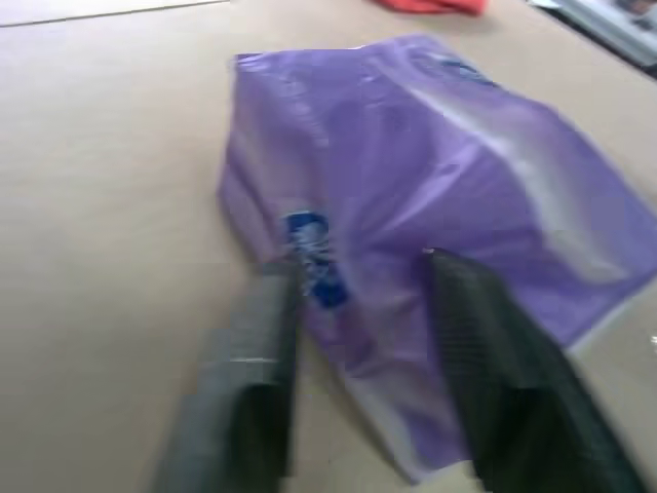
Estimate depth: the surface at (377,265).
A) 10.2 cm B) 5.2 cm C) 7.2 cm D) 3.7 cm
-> A
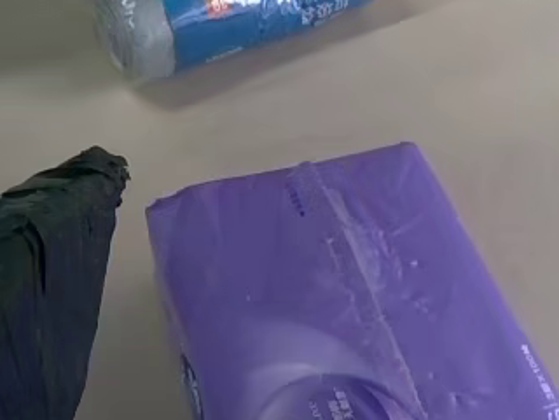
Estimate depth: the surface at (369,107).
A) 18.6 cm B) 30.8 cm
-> B
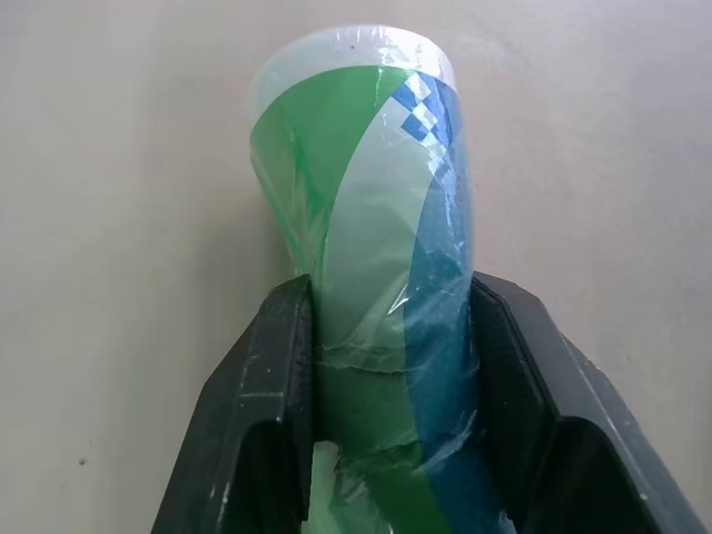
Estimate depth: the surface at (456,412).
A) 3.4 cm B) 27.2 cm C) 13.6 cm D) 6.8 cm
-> D
